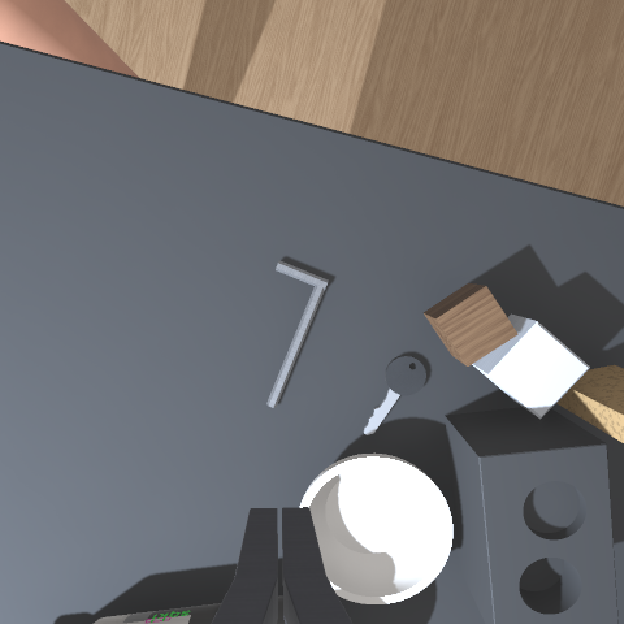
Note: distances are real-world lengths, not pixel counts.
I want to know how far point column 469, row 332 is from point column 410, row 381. approximately 5 cm
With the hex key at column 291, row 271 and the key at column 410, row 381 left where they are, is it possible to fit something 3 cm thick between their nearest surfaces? yep
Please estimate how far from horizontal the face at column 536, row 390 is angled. approximately 0 degrees
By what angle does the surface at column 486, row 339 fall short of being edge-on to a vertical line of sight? approximately 90 degrees
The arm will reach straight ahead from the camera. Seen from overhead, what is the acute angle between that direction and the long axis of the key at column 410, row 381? approximately 38 degrees
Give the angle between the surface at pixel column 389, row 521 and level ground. approximately 0 degrees
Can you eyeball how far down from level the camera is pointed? approximately 84 degrees
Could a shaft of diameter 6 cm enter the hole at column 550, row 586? nope
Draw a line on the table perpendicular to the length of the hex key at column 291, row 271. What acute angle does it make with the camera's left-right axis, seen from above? approximately 18 degrees
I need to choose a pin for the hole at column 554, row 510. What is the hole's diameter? approximately 3 cm
